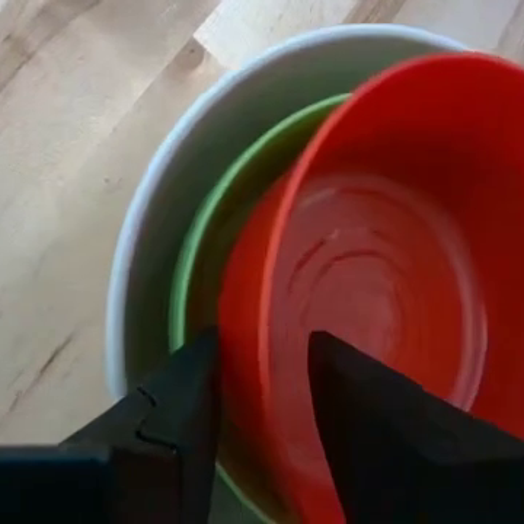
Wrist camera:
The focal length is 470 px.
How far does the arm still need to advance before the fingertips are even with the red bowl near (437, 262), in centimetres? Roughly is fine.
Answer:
5 centimetres or so.
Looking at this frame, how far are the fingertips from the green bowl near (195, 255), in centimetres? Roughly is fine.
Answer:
The green bowl near (195, 255) is 3 centimetres away.
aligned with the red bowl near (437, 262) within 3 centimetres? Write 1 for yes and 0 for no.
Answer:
0
